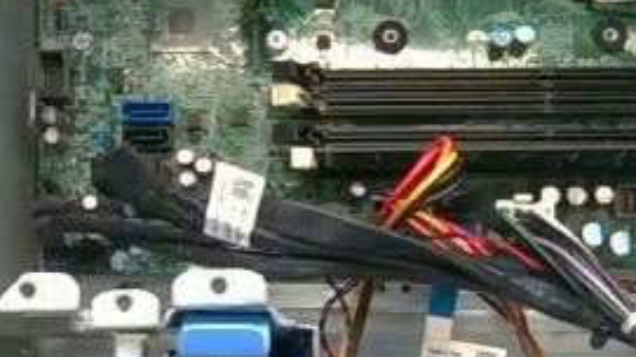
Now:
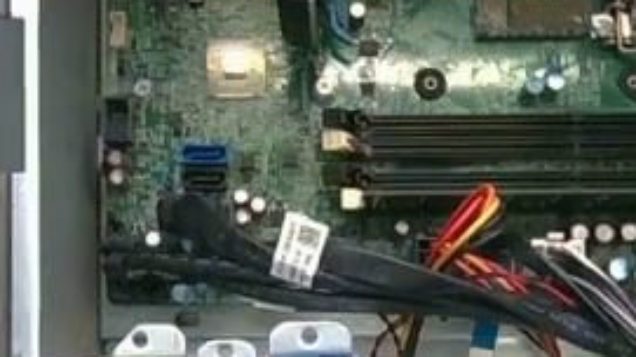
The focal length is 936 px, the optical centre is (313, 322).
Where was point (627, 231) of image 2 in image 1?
[602, 194]
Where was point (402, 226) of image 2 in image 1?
[358, 188]
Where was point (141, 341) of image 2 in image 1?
[29, 292]
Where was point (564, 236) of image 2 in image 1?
[533, 198]
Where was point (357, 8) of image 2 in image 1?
out of view
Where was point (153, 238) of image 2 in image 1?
[91, 201]
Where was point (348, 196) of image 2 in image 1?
[299, 154]
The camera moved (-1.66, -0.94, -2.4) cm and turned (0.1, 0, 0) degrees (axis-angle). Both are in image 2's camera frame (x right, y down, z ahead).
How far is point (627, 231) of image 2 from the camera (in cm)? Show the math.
In image 1: (602, 194)
Lens distortion: small
Corrected for the turn = (602, 194) rotated by (-0.1, 0, 0) degrees = (602, 196)
Disparity in y = 196 − 231 = -35 px
Pixels from centre = 196 − 322 = -126 px
Depth = (focal length × move down − pixels from centre × move ahead) ÷ disparity = (936 × (-0.94) − (-126) × (-2.4)) ÷ (-35) = (-879.84 − 302.4) ÷ (-35) = -1182.24 ÷ (-35) = 33.8 cm
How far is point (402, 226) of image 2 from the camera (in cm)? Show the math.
In image 1: (358, 188)
Lens distortion: small
Corrected for the turn = (358, 188) rotated by (-0.1, 0, 0) degrees = (358, 190)
Disparity in x = 358 − 402 = -44 px
Pixels from centre = 358 − 313 = 45 px
Depth = (focal length × move right − pixels from centre × move ahead) ÷ disparity = (936 × (-1.66) − 45 × (-2.4)) ÷ (-44) = (-1553.76 − (-108)) ÷ (-44) = -1445.76 ÷ (-44) = 32.9 cm
